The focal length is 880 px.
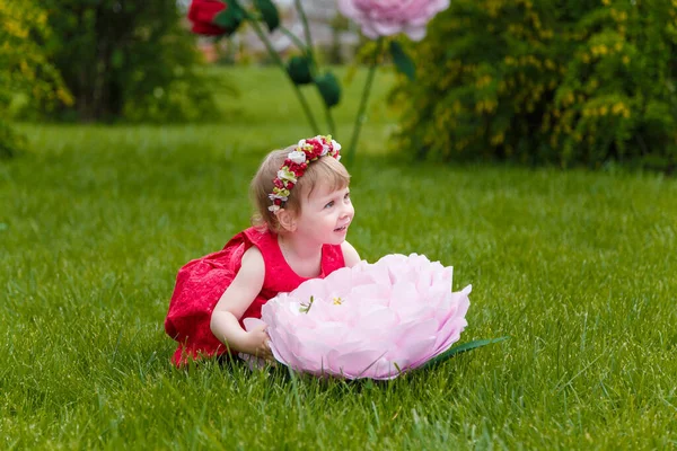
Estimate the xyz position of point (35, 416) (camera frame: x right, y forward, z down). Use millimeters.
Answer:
(-730, 2115, 461)

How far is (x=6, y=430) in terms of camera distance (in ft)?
6.66

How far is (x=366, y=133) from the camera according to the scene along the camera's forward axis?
35.1 ft

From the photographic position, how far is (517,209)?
15.2 feet

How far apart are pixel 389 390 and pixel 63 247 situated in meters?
2.45

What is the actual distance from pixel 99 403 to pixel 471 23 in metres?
4.83

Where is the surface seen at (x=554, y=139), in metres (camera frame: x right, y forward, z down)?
(1.47, 5.98, -0.59)

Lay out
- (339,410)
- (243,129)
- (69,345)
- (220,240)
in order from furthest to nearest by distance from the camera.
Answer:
(243,129) > (220,240) > (69,345) > (339,410)

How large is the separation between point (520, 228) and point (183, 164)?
3465 millimetres

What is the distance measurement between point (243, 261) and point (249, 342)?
26 cm

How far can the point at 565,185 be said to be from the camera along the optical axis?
5.24 metres

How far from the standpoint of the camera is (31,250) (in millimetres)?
4012

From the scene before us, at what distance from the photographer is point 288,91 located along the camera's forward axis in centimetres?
1822

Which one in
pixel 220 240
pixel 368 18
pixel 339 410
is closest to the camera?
pixel 339 410

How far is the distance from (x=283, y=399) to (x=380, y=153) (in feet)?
19.1

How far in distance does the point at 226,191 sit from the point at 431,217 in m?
1.67

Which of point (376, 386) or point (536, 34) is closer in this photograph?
point (376, 386)

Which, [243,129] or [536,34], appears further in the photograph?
[243,129]

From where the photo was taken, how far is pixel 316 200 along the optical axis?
2418mm

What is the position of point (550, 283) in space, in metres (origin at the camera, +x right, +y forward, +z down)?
(0.77, 3.21, 0.21)

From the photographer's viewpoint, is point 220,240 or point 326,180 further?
point 220,240

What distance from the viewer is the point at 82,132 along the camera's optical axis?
948 cm

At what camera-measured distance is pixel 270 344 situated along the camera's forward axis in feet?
7.39
